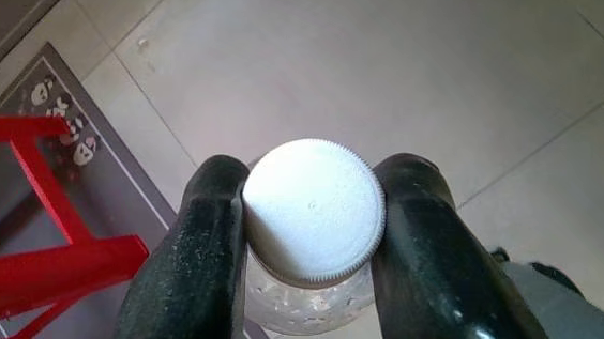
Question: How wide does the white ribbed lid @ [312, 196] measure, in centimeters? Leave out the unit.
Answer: 2.5

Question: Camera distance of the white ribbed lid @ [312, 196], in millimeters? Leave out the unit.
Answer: 81

